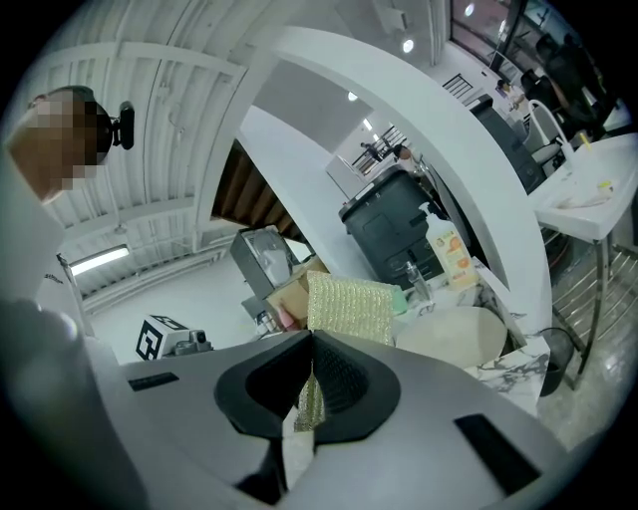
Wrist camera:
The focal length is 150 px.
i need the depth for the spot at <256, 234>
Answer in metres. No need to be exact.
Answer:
about 1.8 m
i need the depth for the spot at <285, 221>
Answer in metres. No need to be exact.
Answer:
about 2.5 m
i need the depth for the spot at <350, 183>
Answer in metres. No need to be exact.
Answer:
about 1.9 m
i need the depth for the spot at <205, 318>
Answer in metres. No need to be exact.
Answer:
about 2.3 m
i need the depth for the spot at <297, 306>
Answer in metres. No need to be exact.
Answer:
about 1.0 m
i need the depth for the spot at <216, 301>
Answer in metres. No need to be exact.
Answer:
about 2.6 m
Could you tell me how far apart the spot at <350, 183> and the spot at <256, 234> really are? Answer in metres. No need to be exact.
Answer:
about 1.4 m
